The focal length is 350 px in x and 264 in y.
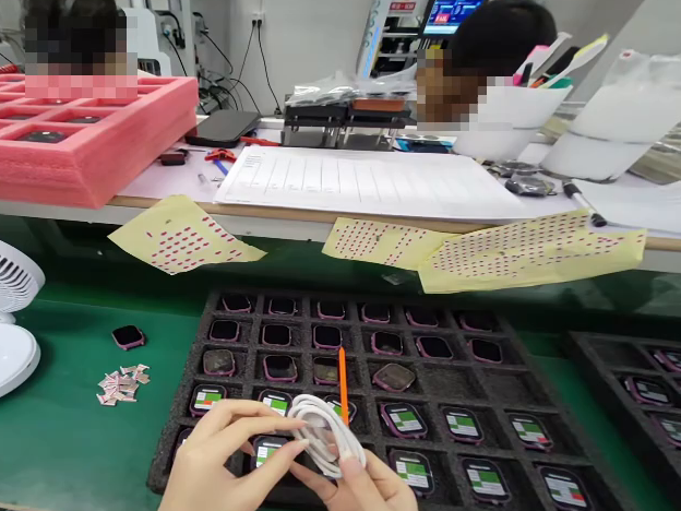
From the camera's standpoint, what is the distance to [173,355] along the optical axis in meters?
0.415

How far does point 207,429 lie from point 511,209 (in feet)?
1.250

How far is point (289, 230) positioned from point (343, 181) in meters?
0.102

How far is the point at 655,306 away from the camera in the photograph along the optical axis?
4.447 ft

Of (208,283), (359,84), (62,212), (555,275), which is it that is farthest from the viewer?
(208,283)

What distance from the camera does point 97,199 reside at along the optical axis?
30.8 cm

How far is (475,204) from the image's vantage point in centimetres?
41.5

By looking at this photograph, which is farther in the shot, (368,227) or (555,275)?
(555,275)

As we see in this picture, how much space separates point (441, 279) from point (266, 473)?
1.115 ft

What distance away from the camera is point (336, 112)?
54.9cm

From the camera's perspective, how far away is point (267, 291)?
0.534 m

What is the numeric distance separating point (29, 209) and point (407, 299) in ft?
1.800

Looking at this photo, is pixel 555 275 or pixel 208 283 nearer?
pixel 555 275

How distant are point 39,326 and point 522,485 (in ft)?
2.093

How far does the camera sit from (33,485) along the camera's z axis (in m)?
0.223

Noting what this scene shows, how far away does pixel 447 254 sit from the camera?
42.2 cm

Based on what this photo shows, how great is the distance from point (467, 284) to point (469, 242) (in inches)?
3.37

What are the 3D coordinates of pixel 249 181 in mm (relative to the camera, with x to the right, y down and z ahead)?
(-101, -107, 399)

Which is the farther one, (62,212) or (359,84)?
(359,84)

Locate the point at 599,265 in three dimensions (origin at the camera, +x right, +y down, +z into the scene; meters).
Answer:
(0.246, 0.021, 0.438)

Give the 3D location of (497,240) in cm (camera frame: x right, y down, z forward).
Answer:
(14.6, -1.5, 41.3)

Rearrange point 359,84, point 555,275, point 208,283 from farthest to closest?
point 208,283 → point 359,84 → point 555,275

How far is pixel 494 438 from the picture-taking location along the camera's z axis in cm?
39.7
